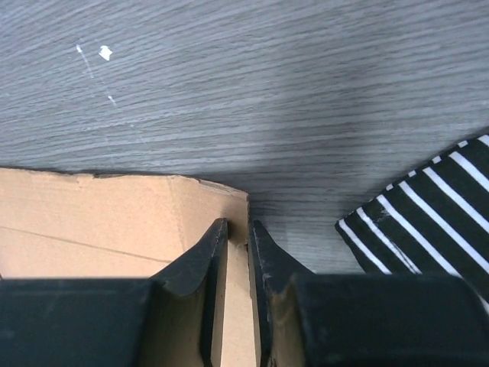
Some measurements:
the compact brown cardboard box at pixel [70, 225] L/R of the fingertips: left
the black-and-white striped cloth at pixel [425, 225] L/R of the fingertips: right
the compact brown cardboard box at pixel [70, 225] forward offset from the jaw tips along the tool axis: 4.1 cm
